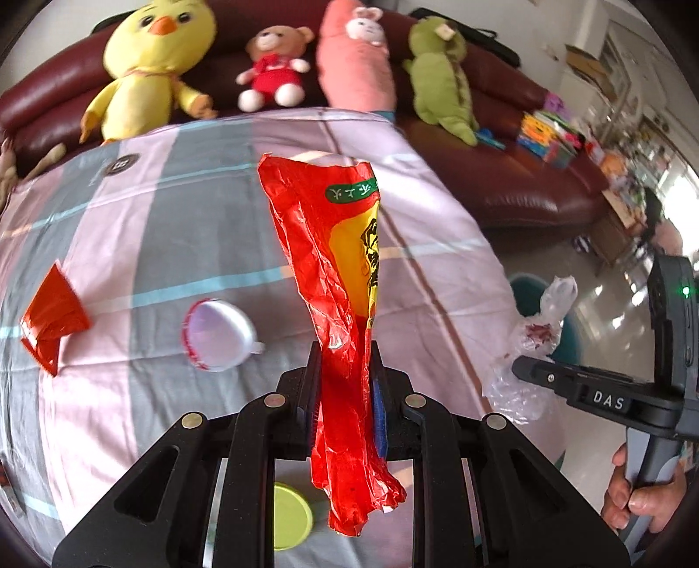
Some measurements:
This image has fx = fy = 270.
please estimate depth for point (x=283, y=469)
[millimetres] Leave out the unit. -> 157
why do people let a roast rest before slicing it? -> resting helps the meat hold on to its juices when it's cut.
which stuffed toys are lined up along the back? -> a yellow chick, a bear, a pink one with a bunny face, and a green one
Point (x=455, y=334) — depth (millimetres)? Leave out the unit. -> 247
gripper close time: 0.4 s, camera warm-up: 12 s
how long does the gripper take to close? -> the gripper takes 0.4 s to close.
Camera-wise, point (x=397, y=433) or point (x=277, y=331), which is closer? -> point (x=397, y=433)
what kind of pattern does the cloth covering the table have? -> wide stripes with thin lines crossing them
i need the depth for the maroon sofa near (x=516, y=175)
[millimetres] Leave out the unit. -> 728
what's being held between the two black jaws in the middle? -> it's a shiny, crinkled red wrapper with a yellow patch.
